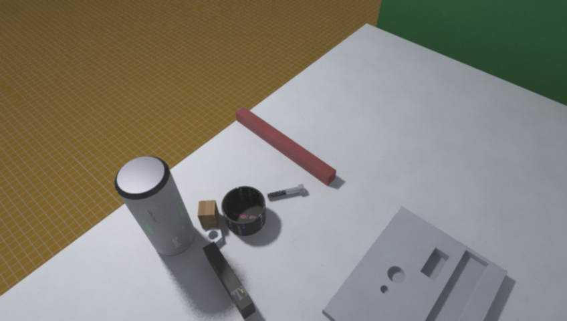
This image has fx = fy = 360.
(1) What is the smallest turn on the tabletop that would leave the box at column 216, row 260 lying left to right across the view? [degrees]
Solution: Approximately 55 degrees.
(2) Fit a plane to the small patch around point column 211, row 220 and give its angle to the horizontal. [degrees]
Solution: Approximately 90 degrees.
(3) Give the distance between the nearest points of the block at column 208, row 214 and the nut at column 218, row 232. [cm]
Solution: Approximately 0.5 centimetres.
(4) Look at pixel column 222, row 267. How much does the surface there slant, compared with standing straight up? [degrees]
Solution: Approximately 90 degrees.
